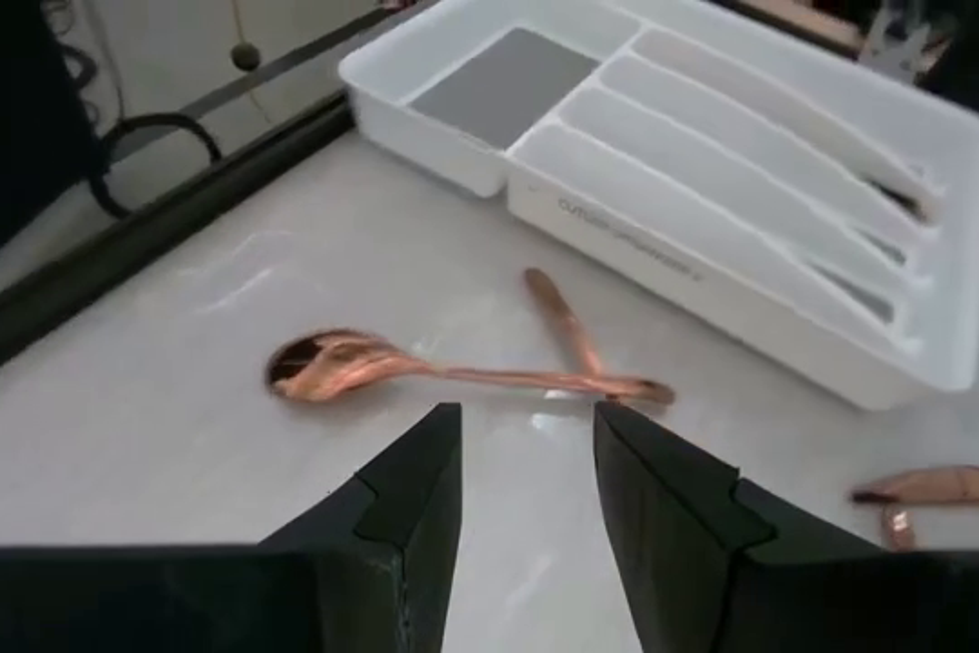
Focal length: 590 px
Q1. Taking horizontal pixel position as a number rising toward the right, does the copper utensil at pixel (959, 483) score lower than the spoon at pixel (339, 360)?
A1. no

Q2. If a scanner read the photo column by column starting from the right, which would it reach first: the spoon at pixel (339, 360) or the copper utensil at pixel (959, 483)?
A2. the copper utensil

